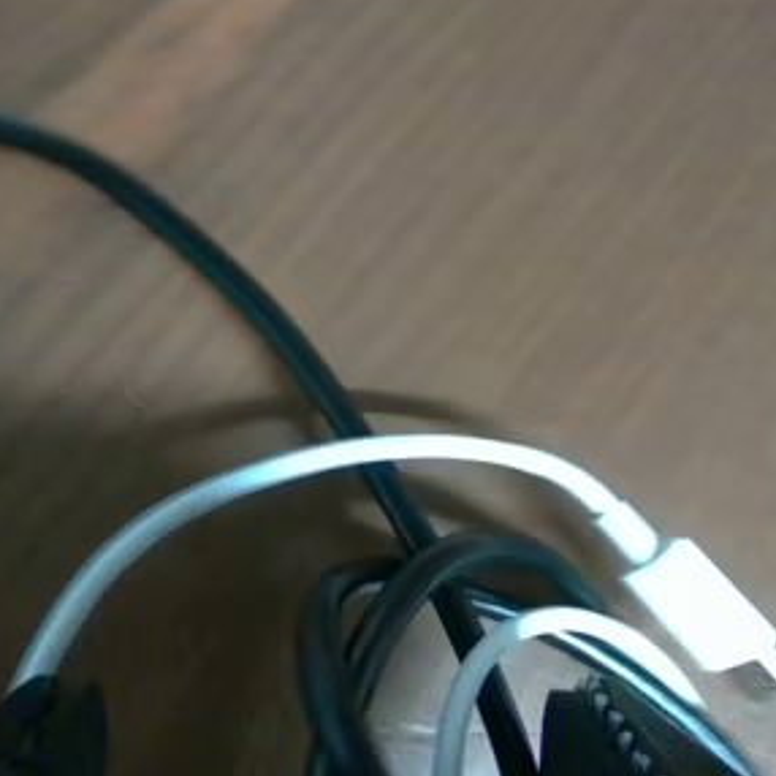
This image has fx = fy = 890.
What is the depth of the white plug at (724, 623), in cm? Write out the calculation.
Actual size ≈ 1.2 cm
Edge pixels: (692, 653), (748, 601)
Apparent size = √((748 − 692)² + (653 − 601)²) = 76 px
Depth = focal length × actual size / apparent size = 890 × 1.2 / 76 = 14.1 cm
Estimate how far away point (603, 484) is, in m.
0.137
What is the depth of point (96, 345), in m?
0.124
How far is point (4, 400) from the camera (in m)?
0.119
